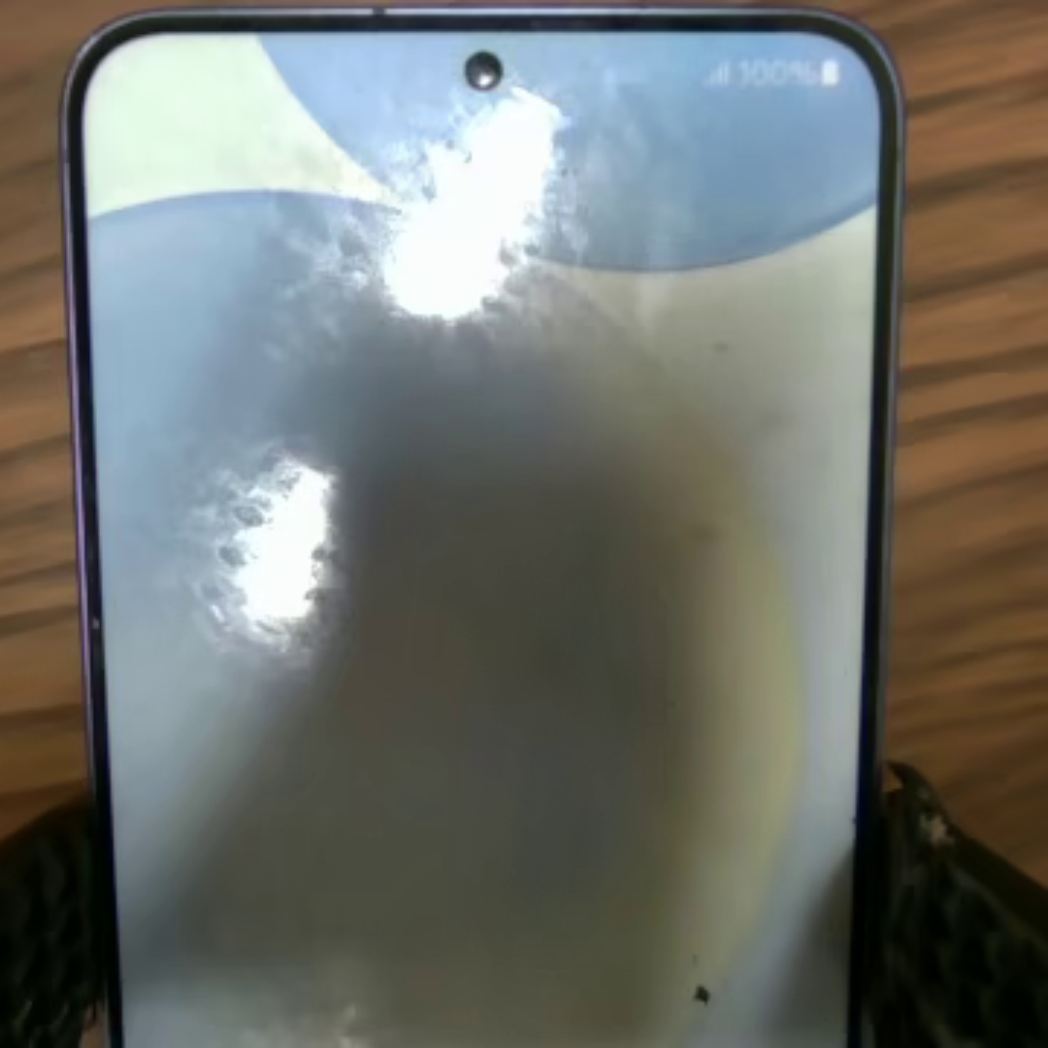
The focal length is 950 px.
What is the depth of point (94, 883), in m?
0.094
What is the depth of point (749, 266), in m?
0.090
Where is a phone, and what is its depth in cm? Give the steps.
Location: (484, 245)
Edges: (80, 528), (886, 528)
Apparent size = 886 − 80 = 806 px
Physical size ≈ 8.0 cm
Depth = focal length × physical size / apparent size = 950 × 8.0 / 806 = 9.4 cm
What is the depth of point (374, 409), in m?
0.092
